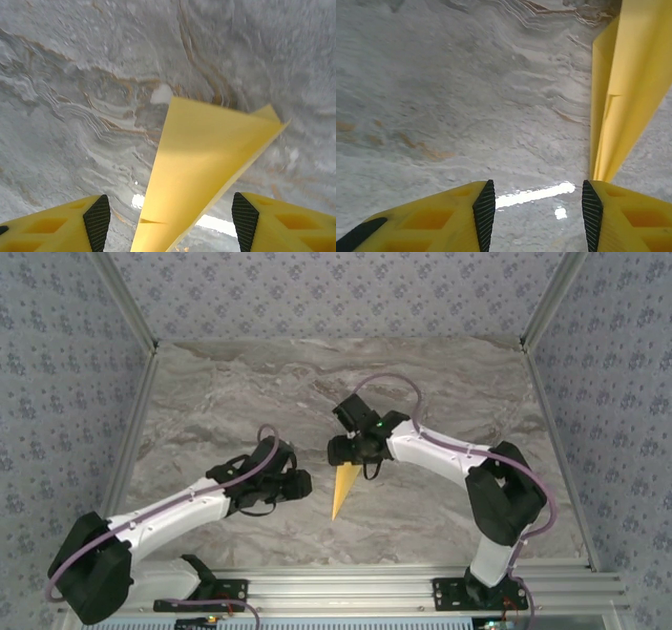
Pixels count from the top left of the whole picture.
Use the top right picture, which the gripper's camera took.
how far ahead along the gripper direction is the plane seen at 639,75
I need it in cm.

12.0

is the plane seen at 639,75 on the gripper's right side
Yes or no?

yes

how much up/down does the arm need to go, in the end effector's frame, to face the plane seen at 639,75 straight on
I need it in cm.

up by 0.5

